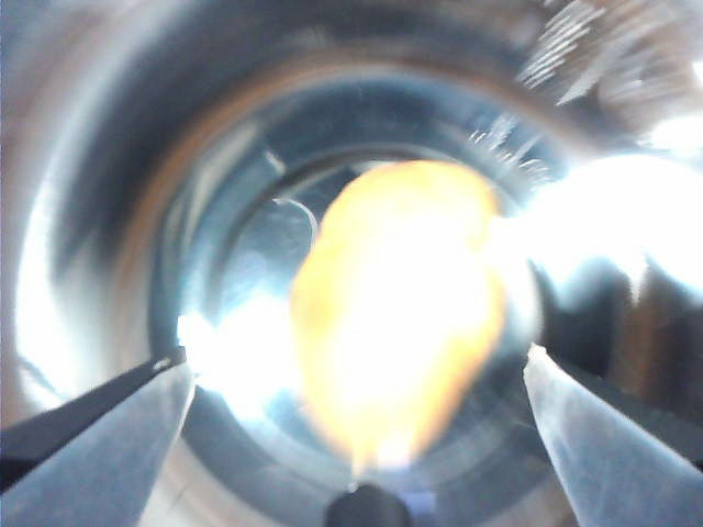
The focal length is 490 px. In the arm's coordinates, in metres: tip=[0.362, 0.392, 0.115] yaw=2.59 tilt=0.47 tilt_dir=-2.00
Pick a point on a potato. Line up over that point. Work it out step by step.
Potato: at (395, 318)
Going straight down, the gripper lands at: (359, 357)
Error right in the picture ≈ 0.010 m
Error up in the picture ≈ 0.011 m
Picture right, in the arm's axes = (cos(yaw), sin(yaw)) = (cos(2.59), sin(2.59)) = (-0.852, 0.524)
Picture up, in the arm's axes = (-sin(yaw), cos(yaw)) = (-0.524, -0.852)
Move = error right × picture right + error up × picture up = 0.010 × (-0.852, 0.524) + 0.011 × (-0.524, -0.852) = (-0.014, -0.004) m
New position = tip + move = (0.362, 0.392) + (-0.014, -0.004) = (0.348, 0.388) m
Length of the move = √((-0.014)² + (-0.004)²) = 0.015 m
Lined up already (within 0.02 m)? 0.015 < 0.02, so yes
